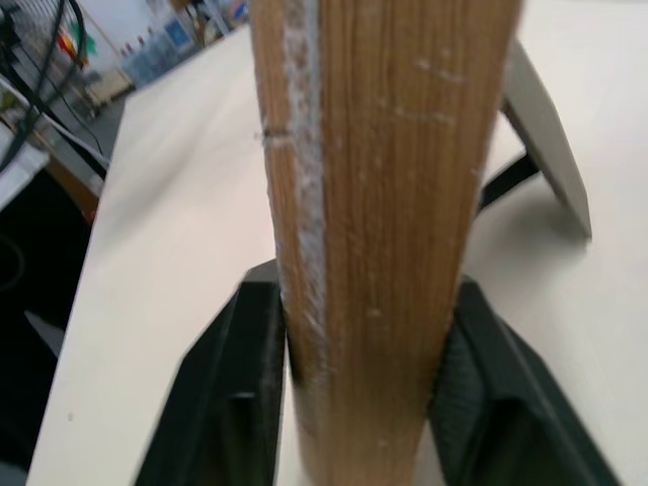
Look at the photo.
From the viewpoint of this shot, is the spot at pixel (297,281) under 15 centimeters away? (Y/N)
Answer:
Y
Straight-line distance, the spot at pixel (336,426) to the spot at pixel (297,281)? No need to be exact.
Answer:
Taking depth into account, the spot at pixel (336,426) and the spot at pixel (297,281) are 3 centimeters apart.
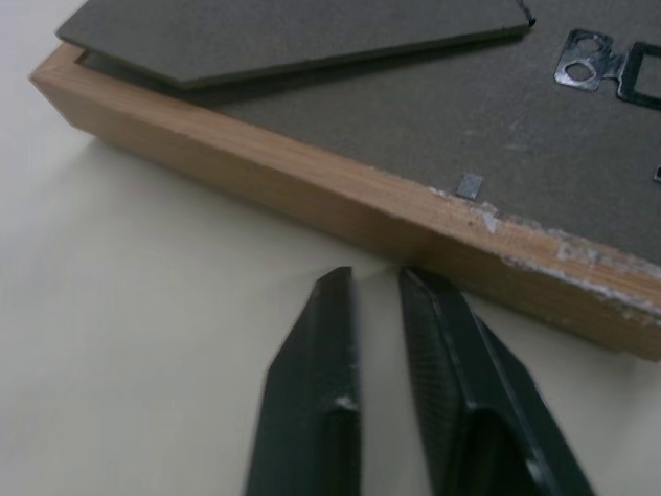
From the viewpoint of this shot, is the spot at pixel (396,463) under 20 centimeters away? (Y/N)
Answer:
Y
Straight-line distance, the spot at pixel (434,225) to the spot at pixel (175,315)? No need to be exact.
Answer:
Taking depth into account, the spot at pixel (434,225) and the spot at pixel (175,315) are 7 centimeters apart.
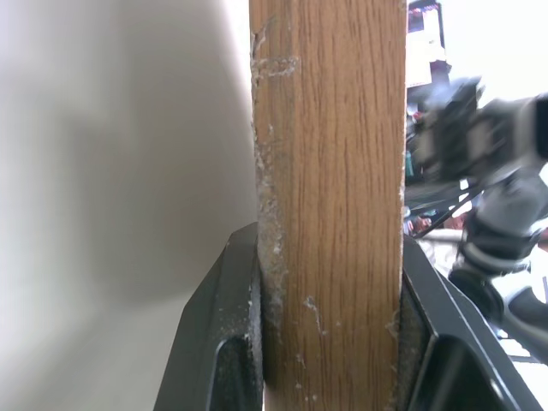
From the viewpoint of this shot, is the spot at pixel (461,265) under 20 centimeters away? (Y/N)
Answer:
N
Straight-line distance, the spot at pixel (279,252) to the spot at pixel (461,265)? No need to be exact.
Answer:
Taking depth into account, the spot at pixel (279,252) and the spot at pixel (461,265) are 36 centimeters apart.
